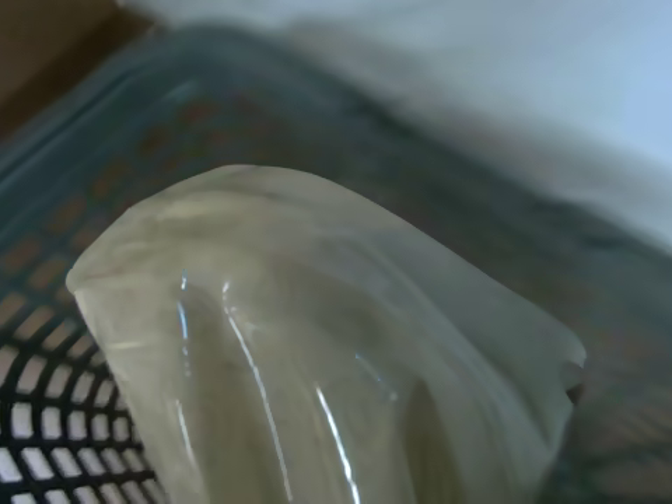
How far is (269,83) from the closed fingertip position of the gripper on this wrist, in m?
0.21

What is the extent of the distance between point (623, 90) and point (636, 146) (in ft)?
0.15

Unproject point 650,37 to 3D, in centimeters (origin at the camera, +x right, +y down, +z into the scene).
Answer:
(19.0, -13.0, 26.4)

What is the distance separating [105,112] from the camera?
0.896 feet

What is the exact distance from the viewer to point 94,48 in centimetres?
76.9

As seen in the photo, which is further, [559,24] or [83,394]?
[83,394]

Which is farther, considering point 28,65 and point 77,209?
point 28,65

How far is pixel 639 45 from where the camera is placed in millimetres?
272

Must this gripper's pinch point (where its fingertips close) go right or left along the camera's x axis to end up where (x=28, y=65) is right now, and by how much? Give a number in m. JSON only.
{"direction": "left", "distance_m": 0.507}

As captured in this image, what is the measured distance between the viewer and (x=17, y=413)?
0.981ft

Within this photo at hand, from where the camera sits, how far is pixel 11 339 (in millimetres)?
303

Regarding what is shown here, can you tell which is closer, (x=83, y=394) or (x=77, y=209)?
(x=77, y=209)

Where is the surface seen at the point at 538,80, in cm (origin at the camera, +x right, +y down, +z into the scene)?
(15.5, -13.1, 34.1)

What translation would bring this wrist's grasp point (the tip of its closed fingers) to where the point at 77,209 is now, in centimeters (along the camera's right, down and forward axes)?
(-16.6, -6.1, 19.6)

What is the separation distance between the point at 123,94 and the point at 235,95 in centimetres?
6.6

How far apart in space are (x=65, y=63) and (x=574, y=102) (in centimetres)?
79.0

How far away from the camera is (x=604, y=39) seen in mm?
284

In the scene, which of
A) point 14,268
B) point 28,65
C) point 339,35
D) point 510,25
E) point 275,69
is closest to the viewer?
point 275,69

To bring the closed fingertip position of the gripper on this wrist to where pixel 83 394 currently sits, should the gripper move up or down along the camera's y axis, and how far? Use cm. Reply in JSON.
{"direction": "down", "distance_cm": 7.4}

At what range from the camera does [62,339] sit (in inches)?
13.08

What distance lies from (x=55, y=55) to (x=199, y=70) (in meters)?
0.67

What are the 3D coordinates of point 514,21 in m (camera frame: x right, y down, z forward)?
(0.128, -0.165, 0.319)

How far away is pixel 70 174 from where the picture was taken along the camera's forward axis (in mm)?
277

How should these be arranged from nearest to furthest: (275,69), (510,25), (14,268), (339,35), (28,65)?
(275,69) → (14,268) → (510,25) → (339,35) → (28,65)

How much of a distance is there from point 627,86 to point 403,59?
0.649 ft

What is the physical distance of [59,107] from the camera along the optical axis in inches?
10.60

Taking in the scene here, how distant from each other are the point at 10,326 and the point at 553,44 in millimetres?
412
